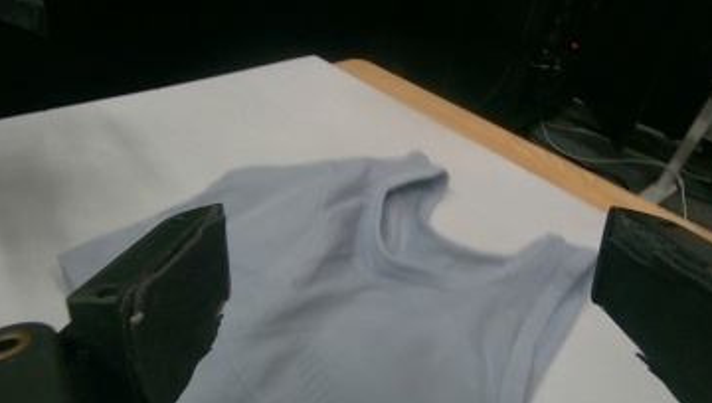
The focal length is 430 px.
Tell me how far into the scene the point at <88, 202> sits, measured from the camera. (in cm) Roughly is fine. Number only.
38

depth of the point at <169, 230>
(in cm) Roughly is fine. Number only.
8

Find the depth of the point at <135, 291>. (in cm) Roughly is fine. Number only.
6

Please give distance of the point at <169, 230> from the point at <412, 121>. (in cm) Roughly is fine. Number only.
49

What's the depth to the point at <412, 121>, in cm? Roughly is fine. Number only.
54

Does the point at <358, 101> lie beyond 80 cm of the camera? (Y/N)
N

